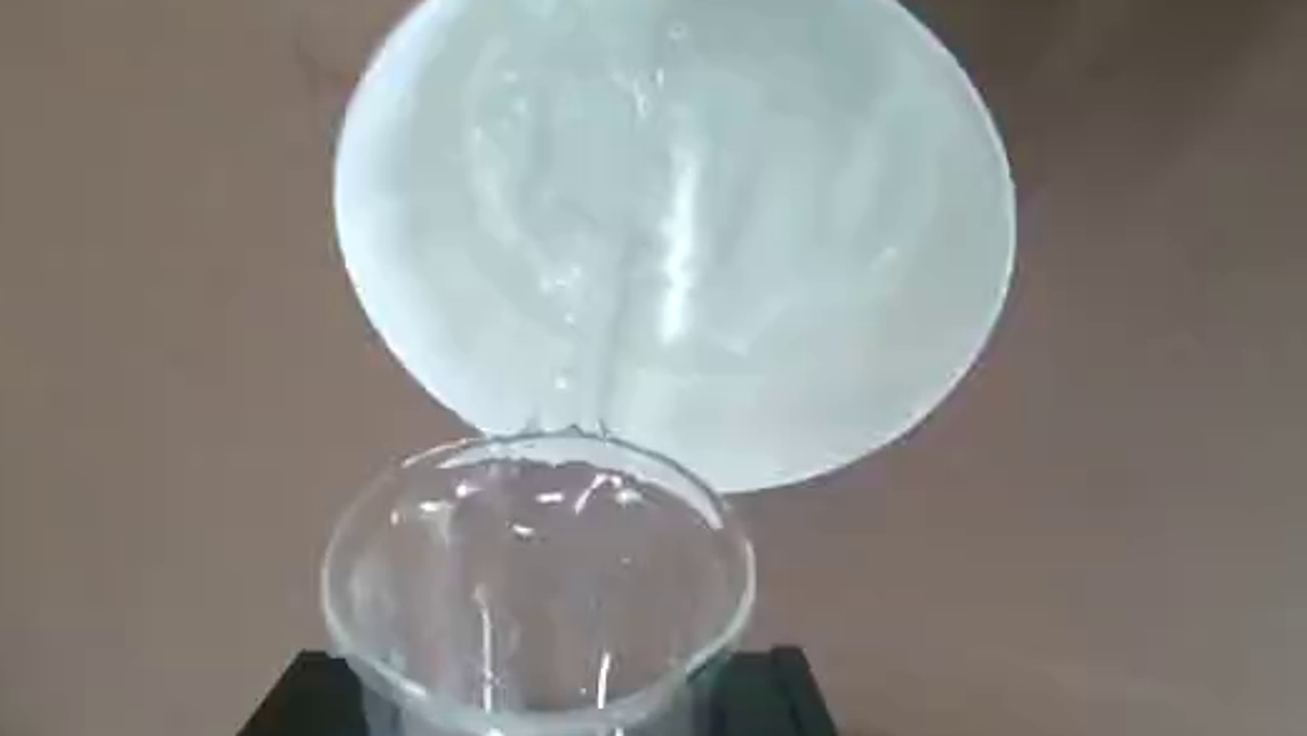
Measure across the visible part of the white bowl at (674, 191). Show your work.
True span ≈ 11.3 cm
Edge pixels: (348, 109), (1010, 271)
Span in the image = √((1010 − 348)² + (271 − 109)²) = 682 px
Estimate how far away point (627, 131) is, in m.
0.192
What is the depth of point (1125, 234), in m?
0.204
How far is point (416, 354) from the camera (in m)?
0.198
